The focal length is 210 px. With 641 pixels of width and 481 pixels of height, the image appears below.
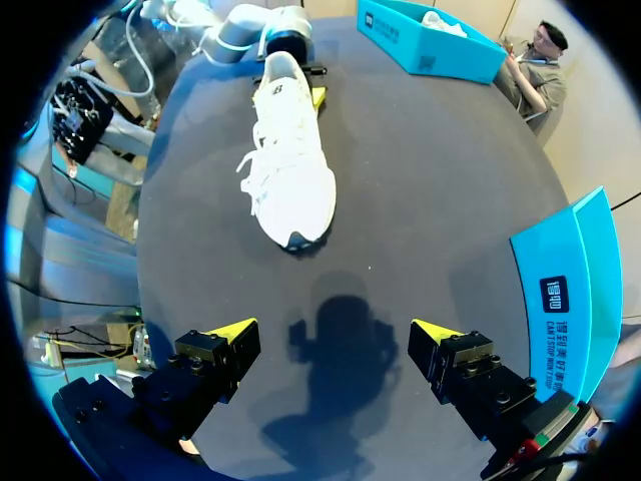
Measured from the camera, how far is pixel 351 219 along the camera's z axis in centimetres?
27.0

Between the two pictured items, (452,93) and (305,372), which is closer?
(305,372)

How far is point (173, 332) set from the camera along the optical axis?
0.239m

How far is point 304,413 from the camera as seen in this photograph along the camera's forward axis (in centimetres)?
21.6

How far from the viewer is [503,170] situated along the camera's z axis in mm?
285

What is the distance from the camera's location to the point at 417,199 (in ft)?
0.900

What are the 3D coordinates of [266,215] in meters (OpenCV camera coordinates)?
(-0.074, -0.033, 0.220)

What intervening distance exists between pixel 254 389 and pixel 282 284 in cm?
15.7

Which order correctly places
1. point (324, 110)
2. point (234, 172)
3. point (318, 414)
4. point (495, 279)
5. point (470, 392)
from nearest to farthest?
point (470, 392) < point (318, 414) < point (495, 279) < point (234, 172) < point (324, 110)

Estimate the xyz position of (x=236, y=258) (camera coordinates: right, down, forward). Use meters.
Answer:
(-0.133, 0.016, 0.263)

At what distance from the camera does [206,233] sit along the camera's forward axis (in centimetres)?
27.2

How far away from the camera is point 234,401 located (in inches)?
8.60

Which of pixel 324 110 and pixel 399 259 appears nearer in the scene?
pixel 399 259

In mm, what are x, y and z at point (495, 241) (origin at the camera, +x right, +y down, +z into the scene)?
(248, -8, 258)

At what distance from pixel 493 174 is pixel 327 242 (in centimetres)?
31.8

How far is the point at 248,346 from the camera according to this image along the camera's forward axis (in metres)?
0.091

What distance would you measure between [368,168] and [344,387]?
11.77 inches

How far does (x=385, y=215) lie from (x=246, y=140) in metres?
0.261

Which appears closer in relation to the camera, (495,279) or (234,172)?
(495,279)

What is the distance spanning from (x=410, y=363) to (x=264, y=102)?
0.393 meters

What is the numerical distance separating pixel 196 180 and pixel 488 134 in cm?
56.6

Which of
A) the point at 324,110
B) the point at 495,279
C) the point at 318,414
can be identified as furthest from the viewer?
the point at 324,110

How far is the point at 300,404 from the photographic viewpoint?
220 mm
